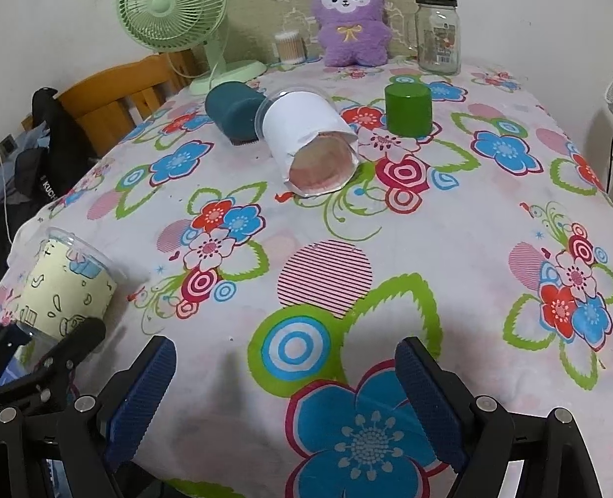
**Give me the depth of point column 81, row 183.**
By my estimate, point column 81, row 183 is 38.1 centimetres from the camera.

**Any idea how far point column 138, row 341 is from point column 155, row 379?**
The distance from point column 138, row 341 to point column 155, row 379 is 10.6 centimetres.

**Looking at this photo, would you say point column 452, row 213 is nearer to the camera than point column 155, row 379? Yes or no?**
no

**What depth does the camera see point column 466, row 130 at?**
The image puts point column 466, row 130 at a depth of 28.6 centimetres.

